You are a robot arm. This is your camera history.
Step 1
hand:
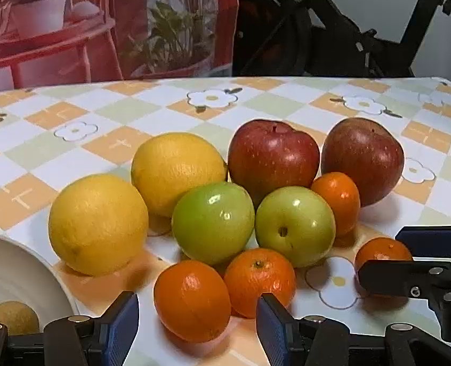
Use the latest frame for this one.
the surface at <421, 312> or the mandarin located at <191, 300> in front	The mandarin located at <191, 300>.
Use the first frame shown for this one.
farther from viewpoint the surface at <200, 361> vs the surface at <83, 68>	The surface at <83, 68>.
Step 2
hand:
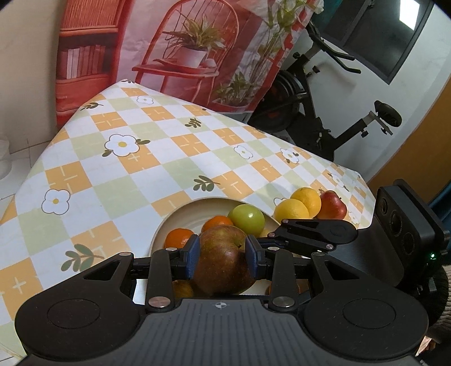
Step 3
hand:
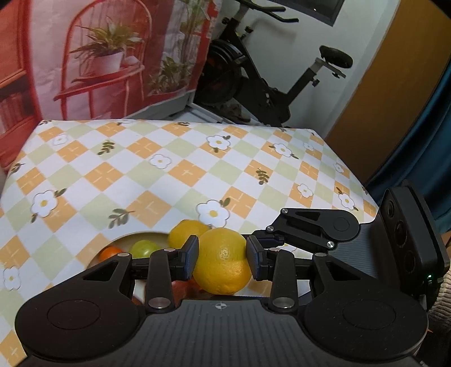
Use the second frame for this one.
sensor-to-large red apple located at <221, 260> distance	14.5 cm.
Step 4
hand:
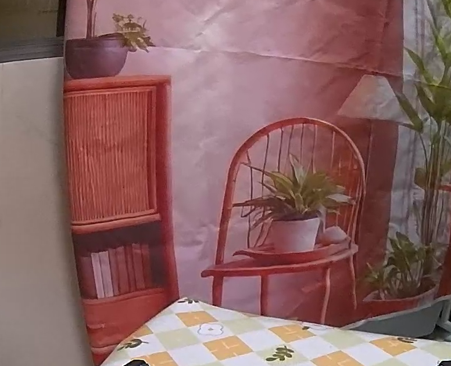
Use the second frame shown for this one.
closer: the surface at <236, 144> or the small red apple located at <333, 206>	The small red apple located at <333, 206>.
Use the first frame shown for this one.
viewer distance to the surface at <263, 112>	42.0 cm.
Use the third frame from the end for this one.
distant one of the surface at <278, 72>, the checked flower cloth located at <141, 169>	The surface at <278, 72>.
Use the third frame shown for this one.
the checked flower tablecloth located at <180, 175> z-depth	38.3 cm.
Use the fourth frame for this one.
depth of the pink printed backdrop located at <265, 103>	96.6 cm.
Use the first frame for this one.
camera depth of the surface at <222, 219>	21.8 cm.
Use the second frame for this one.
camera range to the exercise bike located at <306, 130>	131.8 cm.
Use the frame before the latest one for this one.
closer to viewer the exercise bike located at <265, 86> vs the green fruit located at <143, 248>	The green fruit.
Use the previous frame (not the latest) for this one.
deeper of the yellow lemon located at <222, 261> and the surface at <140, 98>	The surface at <140, 98>.
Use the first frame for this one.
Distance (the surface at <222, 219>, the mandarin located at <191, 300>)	5.2 cm.
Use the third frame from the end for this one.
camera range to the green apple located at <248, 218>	23.7 cm.
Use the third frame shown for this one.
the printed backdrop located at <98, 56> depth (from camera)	55.5 cm.
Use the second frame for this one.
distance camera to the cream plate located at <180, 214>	23.3 cm.
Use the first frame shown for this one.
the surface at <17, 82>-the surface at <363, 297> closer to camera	The surface at <363, 297>.
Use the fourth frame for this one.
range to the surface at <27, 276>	108.6 cm.
